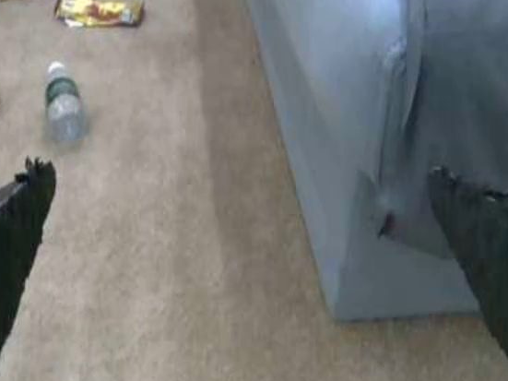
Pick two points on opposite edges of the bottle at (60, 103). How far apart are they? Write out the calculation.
True size ≈ 5.3 cm
Edge pixels: (46, 105), (80, 101)
Size in the image = √((80 - 46)² + (105 - 101)²) = 34 px
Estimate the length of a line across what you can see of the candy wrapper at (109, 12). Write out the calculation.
True size ≈ 20.4 cm
Edge pixels: (55, 10), (142, 14)
Size in the image = √((142 - 55)² + (14 - 10)²) = 87 px
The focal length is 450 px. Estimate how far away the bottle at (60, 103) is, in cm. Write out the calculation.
Distance from the camera = focal length · true size / size in the image = 450 · 5.3 / 34 = 70.1 cm
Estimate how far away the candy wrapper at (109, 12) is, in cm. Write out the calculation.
Distance from the camera = focal length · true size / size in the image = 450 · 20.4 / 87 = 105.5 cm
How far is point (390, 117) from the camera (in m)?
0.33
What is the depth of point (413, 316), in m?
0.52
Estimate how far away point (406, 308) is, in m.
0.51
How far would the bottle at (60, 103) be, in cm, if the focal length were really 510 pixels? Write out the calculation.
Distance from the camera = focal length · true size / size in the image = 510 · 5.3 / 34 = 79.5 cm
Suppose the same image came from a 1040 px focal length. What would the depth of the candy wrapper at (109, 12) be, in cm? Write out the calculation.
Distance from the camera = focal length · true size / size in the image = 1040 · 20.4 / 87 = 243.9 cm
